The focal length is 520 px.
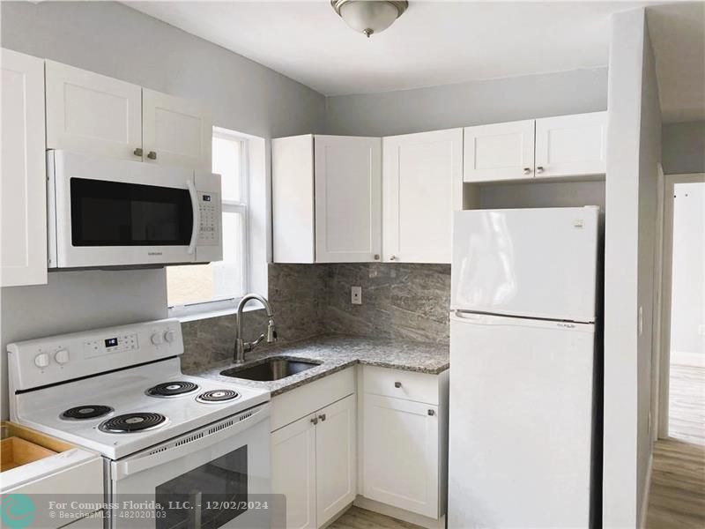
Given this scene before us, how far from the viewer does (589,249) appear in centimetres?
216

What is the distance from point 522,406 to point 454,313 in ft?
1.68

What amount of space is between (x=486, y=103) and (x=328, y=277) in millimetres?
1529

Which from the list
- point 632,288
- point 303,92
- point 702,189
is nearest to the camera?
point 632,288

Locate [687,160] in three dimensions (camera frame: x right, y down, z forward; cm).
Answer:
(251, -77, 387)

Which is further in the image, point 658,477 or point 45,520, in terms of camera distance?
point 658,477

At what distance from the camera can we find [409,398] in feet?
8.75

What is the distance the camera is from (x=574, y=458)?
2215 mm

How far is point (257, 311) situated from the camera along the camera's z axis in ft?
9.85

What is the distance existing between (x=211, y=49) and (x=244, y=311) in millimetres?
1393

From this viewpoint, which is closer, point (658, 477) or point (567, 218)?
point (567, 218)

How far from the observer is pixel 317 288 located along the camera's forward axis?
3.54 meters

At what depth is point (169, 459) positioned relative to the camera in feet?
5.55

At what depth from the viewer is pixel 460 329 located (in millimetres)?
2479

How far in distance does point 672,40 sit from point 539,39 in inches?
23.7

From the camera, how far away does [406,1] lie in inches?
81.3

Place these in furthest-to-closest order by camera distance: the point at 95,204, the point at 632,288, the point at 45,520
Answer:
the point at 632,288 > the point at 95,204 > the point at 45,520

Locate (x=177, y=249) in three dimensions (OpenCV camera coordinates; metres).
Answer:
(-0.69, -0.06, 2.05)

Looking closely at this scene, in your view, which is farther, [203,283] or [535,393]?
[203,283]

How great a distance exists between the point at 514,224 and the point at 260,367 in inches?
59.2

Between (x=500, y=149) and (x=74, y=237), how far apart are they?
82.1 inches

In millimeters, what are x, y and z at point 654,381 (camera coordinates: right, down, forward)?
(2334, 903, 4000)

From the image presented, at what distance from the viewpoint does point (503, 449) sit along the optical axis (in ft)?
7.81
